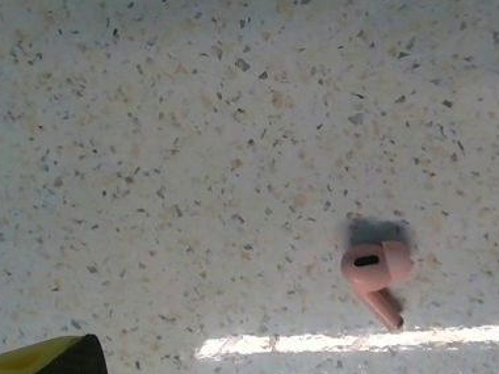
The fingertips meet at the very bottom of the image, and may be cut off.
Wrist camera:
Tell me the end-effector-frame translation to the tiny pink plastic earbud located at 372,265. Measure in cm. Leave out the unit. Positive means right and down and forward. [2.1, 2.3, 6.1]
